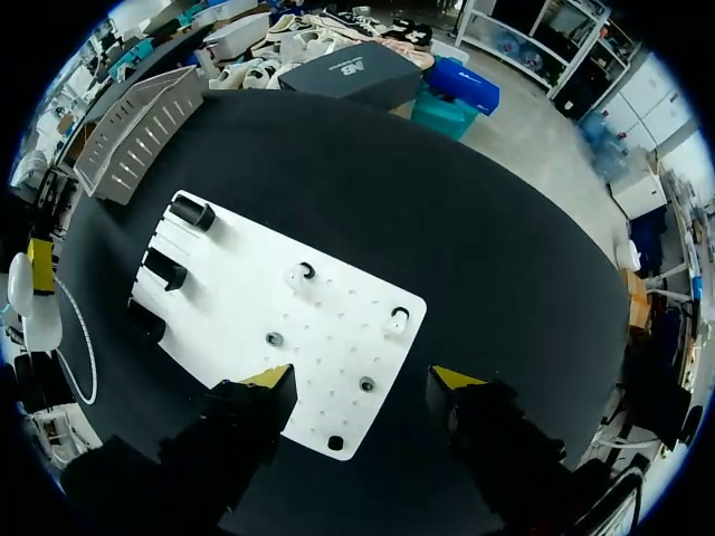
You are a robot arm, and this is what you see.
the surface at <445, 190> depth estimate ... 21.3 cm.
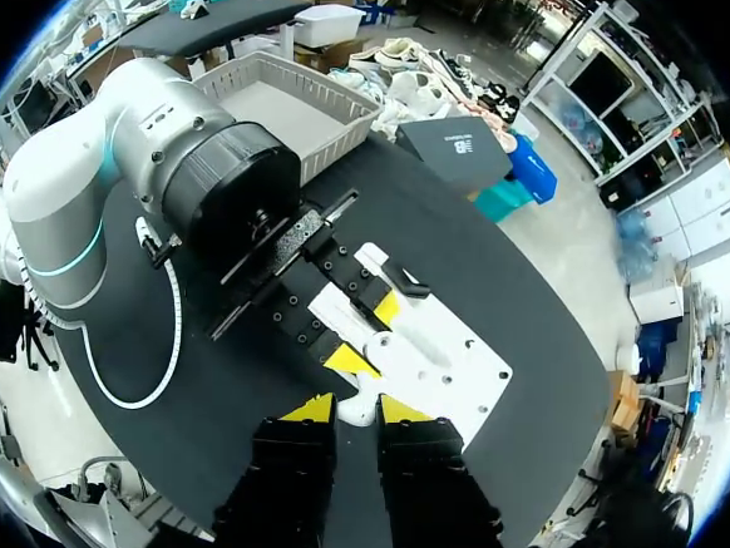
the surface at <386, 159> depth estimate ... 42.2 cm.
